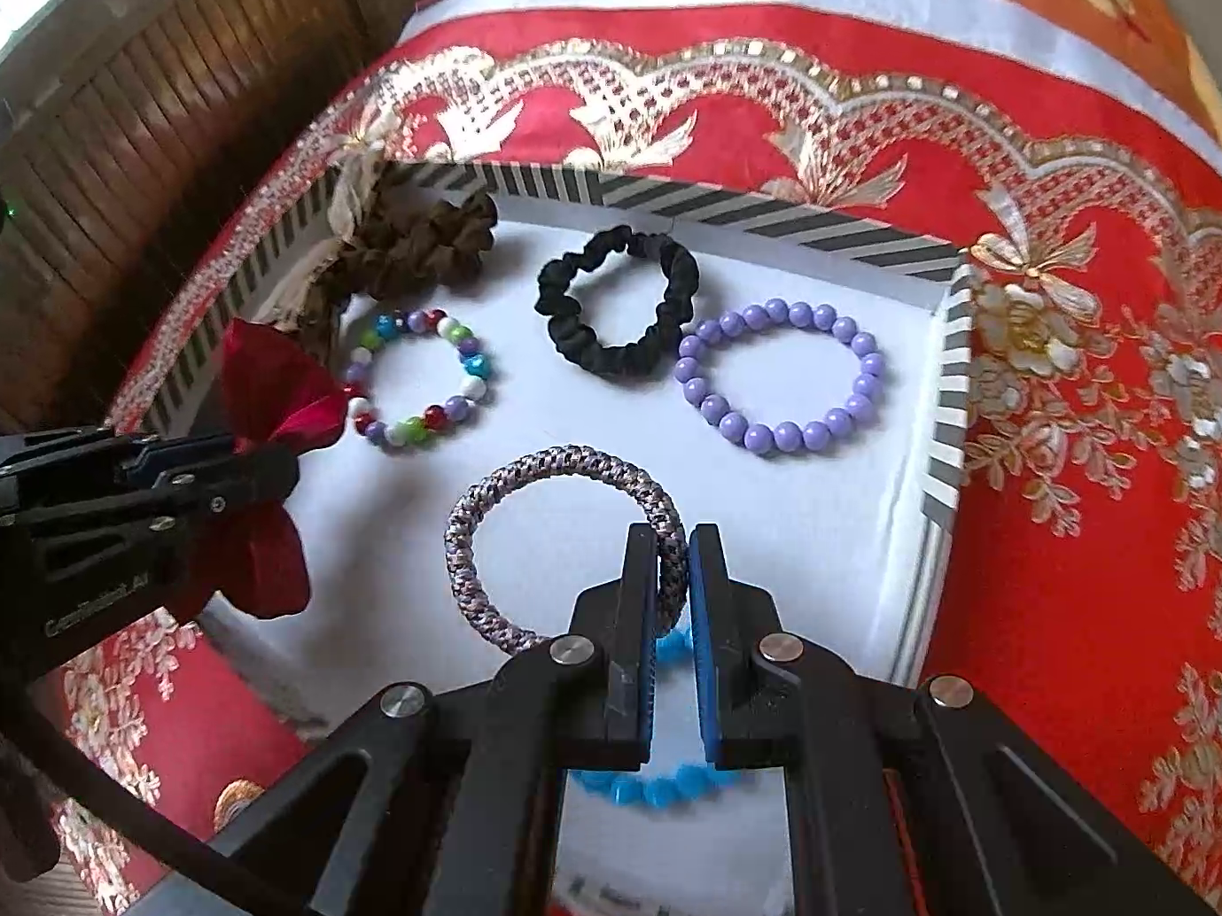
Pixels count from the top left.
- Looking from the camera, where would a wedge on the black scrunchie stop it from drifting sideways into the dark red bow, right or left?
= left
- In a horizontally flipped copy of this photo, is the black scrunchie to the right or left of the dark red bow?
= left
